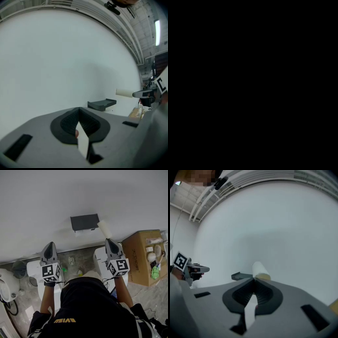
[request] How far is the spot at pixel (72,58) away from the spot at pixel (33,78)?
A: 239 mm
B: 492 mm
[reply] A: 239 mm
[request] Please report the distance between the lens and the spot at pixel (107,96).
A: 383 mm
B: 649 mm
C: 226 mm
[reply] A: 383 mm
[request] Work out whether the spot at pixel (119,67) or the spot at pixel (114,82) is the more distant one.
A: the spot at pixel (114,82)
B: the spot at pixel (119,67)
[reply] B: the spot at pixel (119,67)
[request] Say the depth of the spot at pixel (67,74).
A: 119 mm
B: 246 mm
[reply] B: 246 mm
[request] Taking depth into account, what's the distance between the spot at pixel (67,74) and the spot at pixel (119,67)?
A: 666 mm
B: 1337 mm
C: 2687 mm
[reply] A: 666 mm
